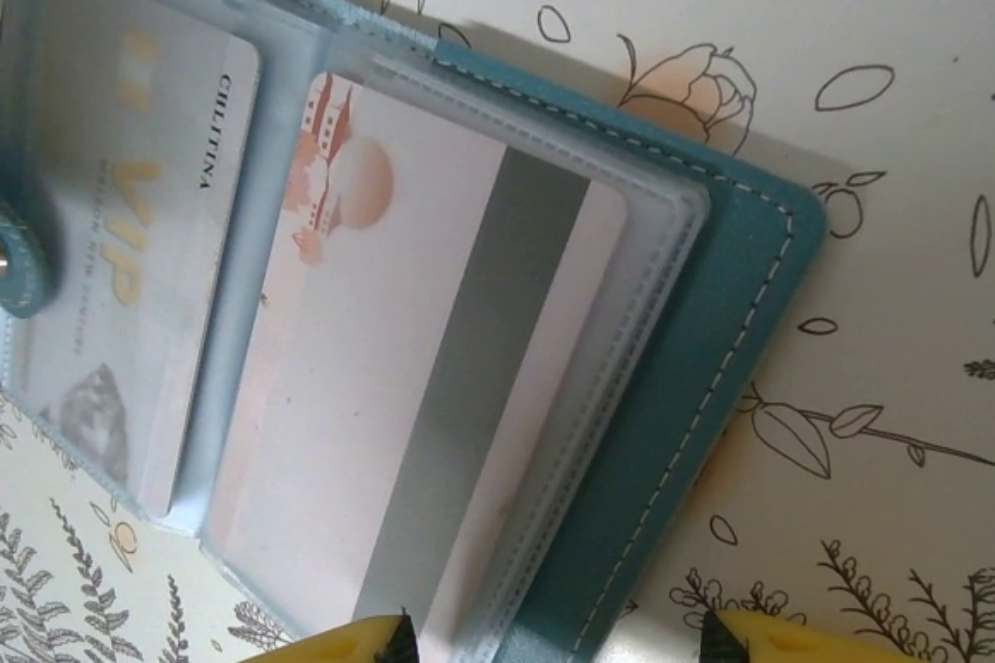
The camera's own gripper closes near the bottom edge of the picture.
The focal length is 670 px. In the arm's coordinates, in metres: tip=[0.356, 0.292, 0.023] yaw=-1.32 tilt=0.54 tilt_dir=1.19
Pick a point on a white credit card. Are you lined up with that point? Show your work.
White credit card: at (439, 261)
Spot straight below the gripper: (576, 626)
Error right in the picture: about -0.016 m
Error up in the picture: about 0.053 m
Picture right, in the arm's axes = (cos(yaw), sin(yaw)) = (cos(-1.32), sin(-1.32)) = (0.248, -0.969)
Picture up, in the arm's axes = (-sin(yaw), cos(yaw)) = (0.969, 0.248)
Move = error right * picture right + error up * picture up = -0.016 * (0.248, -0.969) + 0.053 * (0.969, 0.248) = (0.047, 0.029) m
Goal = tip + move = (0.356, 0.292) + (0.047, 0.029) = (0.403, 0.321) m
Distance to move = sqrt(0.047^2 + 0.029^2) = 0.055 m
Lined up (within 0.02 m)? 0.055 >= 0.02, so no
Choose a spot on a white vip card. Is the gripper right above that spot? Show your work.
White vip card: at (142, 89)
Spot straight below the gripper: (576, 626)
Error right in the picture: about -0.073 m
Error up in the picture: about 0.084 m
Picture right, in the arm's axes = (cos(yaw), sin(yaw)) = (cos(-1.32), sin(-1.32)) = (0.248, -0.969)
Picture up, in the arm's axes = (-sin(yaw), cos(yaw)) = (0.969, 0.248)
Move = error right * picture right + error up * picture up = -0.073 * (0.248, -0.969) + 0.084 * (0.969, 0.248) = (0.063, 0.092) m
Goal = tip + move = (0.356, 0.292) + (0.063, 0.092) = (0.419, 0.384) m
Distance to move = sqrt(0.063^2 + 0.092^2) = 0.112 m
Lined up (within 0.02 m)? 0.112 >= 0.02, so no
